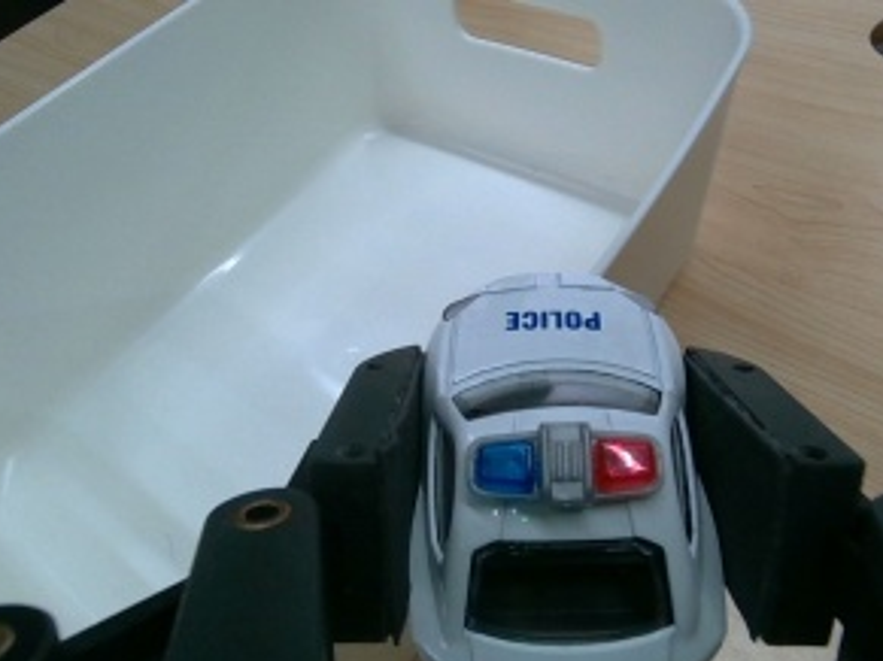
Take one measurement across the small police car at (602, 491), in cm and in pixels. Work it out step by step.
Real size ≈ 3.6 cm
Endpoints: (423, 491), (702, 491)
Size in pixels = 702 - 423 = 279 px
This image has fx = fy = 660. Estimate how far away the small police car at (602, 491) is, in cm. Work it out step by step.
Distance = focal length × real size / size in pixels = 660 × 3.6 / 279 = 8.5 cm
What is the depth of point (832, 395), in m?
0.226
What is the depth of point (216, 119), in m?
0.271
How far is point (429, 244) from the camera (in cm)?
29.0
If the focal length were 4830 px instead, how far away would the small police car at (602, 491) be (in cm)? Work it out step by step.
Distance = focal length × real size / size in pixels = 4830 × 3.6 / 279 = 62.3 cm
